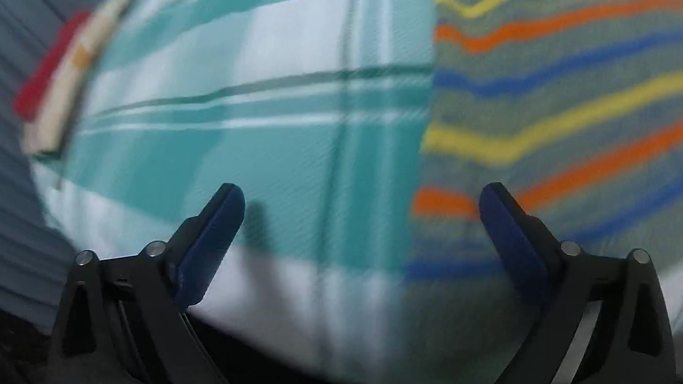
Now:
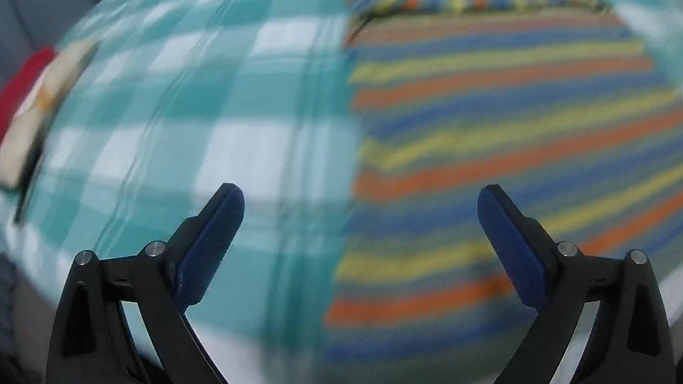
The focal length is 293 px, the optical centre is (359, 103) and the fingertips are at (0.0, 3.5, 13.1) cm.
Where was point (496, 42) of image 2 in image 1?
out of view
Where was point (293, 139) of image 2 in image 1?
[350, 8]
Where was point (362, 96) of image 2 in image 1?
out of view
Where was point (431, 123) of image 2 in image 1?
out of view
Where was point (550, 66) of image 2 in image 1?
out of view
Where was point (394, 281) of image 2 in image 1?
[497, 157]
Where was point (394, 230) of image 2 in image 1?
[490, 88]
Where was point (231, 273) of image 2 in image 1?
[276, 168]
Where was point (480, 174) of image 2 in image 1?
[579, 22]
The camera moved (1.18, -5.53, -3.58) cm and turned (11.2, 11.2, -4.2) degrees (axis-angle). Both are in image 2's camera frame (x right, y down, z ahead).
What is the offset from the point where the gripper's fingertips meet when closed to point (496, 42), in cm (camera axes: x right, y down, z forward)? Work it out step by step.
Match in image 1: out of view, so can't triangulate
Depth ≈ 25.9 cm
Right of the camera ≈ 13.4 cm
Down from the camera ≈ -6.0 cm
From the fingertips = (right, down, depth) − fingertips = (13.4, -6.0, 25.9) − (0.0, 3.5, 13.1) = (13.4, -9.5, 12.8) cm
If I closed now, would that point be between the fingertips? no
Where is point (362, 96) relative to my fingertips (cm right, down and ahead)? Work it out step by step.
Match in image 1: out of view, so can't triangulate
Depth ≈ 23.6 cm
Right of the camera = (x − centre x) × depth / focal length = (362 − 359) × 23.6 / 293 = 0.2 cm
Down from the camera = (y − centre y) × depth / focal length = (96 − 103) × 23.6 / 293 = -0.6 cm
From the fingertips = (right, down, depth) − fingertips = (0.2, -0.6, 23.6) − (0.0, 3.5, 13.1) = (0.2, -4.1, 10.5) cm
If I closed now, would that point be between the fingertips? no
